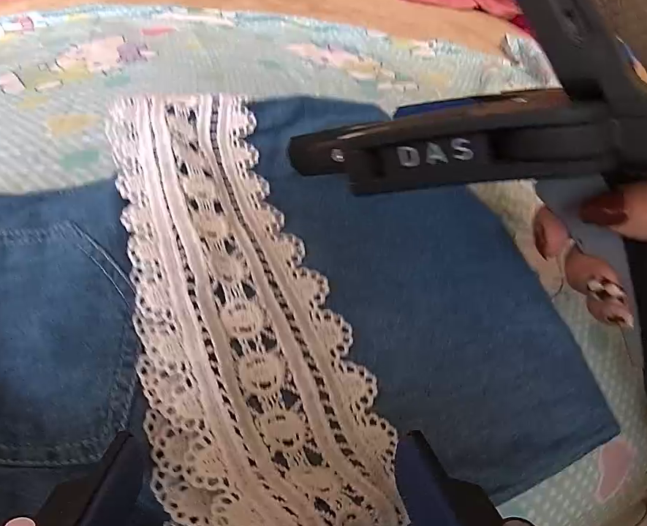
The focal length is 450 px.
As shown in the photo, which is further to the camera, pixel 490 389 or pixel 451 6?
pixel 451 6

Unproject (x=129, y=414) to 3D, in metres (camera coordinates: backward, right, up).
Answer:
(-0.122, -0.059, -0.045)

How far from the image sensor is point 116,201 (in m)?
0.18

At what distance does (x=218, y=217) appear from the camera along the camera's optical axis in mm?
169

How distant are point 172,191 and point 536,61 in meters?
0.58

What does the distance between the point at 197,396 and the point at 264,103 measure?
0.534ft

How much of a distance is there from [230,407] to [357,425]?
40mm

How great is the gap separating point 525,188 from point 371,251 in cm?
17.8

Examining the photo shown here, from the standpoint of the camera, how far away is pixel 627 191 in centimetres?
12.2

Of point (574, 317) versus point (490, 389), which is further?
point (574, 317)

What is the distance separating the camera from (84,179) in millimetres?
208

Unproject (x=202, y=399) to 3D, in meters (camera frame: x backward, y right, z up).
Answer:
(-0.124, -0.035, -0.039)

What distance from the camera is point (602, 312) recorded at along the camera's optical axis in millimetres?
162

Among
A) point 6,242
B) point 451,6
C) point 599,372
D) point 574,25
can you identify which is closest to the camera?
point 574,25

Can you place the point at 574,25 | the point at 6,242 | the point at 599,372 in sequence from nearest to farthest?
1. the point at 574,25
2. the point at 6,242
3. the point at 599,372

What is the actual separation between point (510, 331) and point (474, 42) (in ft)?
2.03

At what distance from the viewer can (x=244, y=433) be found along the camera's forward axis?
0.12m

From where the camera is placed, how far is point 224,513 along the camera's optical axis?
4.01 inches

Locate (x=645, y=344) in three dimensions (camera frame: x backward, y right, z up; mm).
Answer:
(-150, 135, -27)

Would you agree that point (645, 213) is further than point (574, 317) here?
No

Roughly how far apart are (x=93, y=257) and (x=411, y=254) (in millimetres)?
130

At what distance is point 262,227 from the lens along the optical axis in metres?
0.17

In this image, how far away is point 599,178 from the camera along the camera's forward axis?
135mm
